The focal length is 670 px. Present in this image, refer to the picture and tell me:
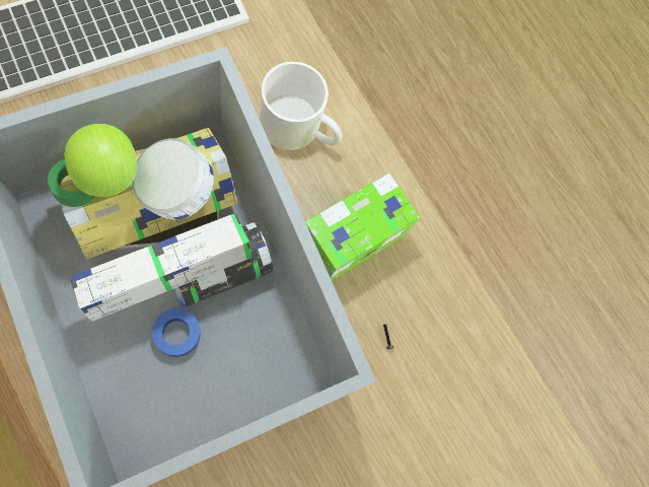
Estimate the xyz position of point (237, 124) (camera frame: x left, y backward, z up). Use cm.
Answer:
(10.1, -78.8, 13.9)

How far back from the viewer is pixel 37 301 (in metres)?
0.715

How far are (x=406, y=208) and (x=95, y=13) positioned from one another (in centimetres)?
49.5

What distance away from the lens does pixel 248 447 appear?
0.803m

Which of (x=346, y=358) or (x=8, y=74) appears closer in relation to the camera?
(x=346, y=358)

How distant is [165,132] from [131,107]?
9.7 centimetres

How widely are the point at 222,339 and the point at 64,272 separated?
210 mm

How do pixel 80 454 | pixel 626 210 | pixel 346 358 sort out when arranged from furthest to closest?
pixel 626 210 → pixel 346 358 → pixel 80 454

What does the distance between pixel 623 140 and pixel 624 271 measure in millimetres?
372

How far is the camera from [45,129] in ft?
2.387

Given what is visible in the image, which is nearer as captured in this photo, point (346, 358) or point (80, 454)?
point (80, 454)

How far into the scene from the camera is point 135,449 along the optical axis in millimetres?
782

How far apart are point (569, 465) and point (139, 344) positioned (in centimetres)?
55.7

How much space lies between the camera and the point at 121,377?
31.55 inches

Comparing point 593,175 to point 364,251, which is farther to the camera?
point 593,175

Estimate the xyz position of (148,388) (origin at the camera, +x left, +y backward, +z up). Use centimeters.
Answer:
(21.0, -80.3, -17.2)

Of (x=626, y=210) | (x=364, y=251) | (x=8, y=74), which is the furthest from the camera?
(x=626, y=210)

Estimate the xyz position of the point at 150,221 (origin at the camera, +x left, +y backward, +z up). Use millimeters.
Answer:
(207, -802, 26)

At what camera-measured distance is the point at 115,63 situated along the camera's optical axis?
0.902 m

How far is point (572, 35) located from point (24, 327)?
1748 millimetres

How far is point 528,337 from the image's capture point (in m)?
1.656

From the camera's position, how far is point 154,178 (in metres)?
0.728

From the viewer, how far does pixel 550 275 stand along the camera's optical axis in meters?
1.708
